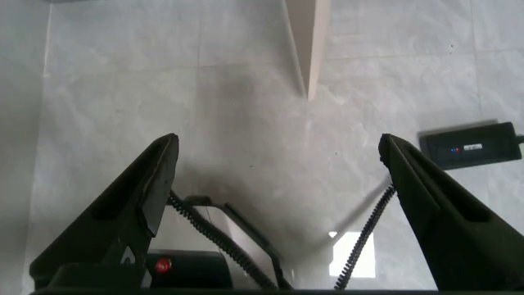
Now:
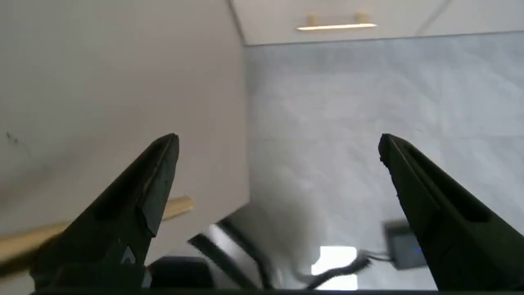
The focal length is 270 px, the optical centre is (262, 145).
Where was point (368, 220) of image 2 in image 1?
[404, 128]
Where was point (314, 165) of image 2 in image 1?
[351, 80]
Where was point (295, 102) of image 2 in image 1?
[330, 24]
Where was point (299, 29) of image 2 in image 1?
out of view
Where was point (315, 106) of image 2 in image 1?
[350, 28]
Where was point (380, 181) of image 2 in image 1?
[415, 92]
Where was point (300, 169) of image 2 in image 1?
[337, 84]
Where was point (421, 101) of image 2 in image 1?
[453, 18]
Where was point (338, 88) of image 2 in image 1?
[371, 11]
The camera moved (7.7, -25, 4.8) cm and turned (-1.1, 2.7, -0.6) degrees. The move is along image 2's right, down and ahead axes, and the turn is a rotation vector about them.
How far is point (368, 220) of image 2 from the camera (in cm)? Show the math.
Same point in image 1: (404, 128)
Lens distortion: small
Without the rotation = (404, 128) rotated by (1.1, -2.7, 0.6) degrees = (389, 125)
Shift in y = 125 - 220 = -95 px
Pixels from centre = 125 - 145 = -20 px
Depth = (focal length × move down - pixels from centre × move ahead) / shift = (270 × (-25) - (-20) × 4.8) / (-95) = (-6750 - (-96)) / (-95) = -6654 / (-95) = 70.0 cm
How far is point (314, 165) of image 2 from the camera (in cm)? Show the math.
Same point in image 1: (351, 80)
Lens distortion: small
Without the rotation = (351, 80) rotated by (1.1, -2.7, 0.6) degrees = (338, 76)
Shift in y = 76 - 165 = -89 px
Pixels from centre = 76 - 145 = -69 px
Depth = (focal length × move down - pixels from centre × move ahead) / shift = (270 × (-25) - (-69) × 4.8) / (-89) = (-6750 - (-331.2)) / (-89) = -6418.8 / (-89) = 72.1 cm
